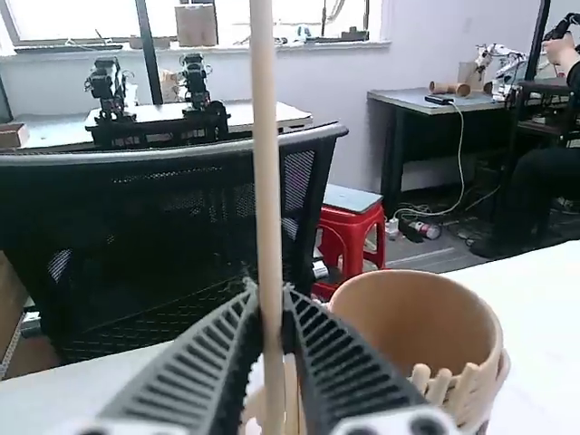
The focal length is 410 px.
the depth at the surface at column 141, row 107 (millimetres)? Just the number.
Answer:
1081
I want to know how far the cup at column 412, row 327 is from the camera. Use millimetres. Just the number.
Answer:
206
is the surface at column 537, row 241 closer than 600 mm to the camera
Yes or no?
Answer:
No.
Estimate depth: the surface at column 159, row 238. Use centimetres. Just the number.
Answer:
49.7
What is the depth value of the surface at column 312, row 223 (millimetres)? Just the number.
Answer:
564
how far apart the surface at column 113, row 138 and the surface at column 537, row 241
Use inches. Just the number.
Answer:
54.7
